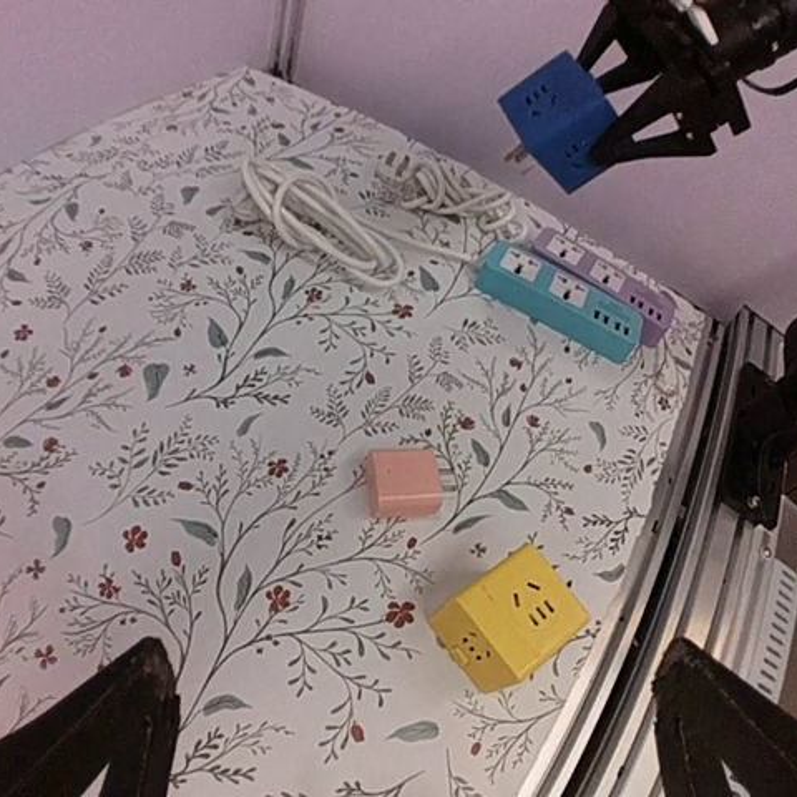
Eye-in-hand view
Of the pink cube located at 402,474 and the plug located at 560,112, how many sit further right in the photo than the plug: none or one? none
To reach the pink cube located at 402,474 starting at the plug, which would be the wrong way to move in the image, right or left? right
If this photo were placed immediately to the right of another photo, would the yellow cube socket be closer to the join than to this photo's outer edge? no
Looking from the bottom of the picture upward, is the plug seen later than the pink cube located at 402,474? yes
In top-left-origin pixel coordinates, is the y of the yellow cube socket minus the y of the plug negative or positive? positive
Which vertical edge of the picture, left or right, is furthest from the yellow cube socket? left
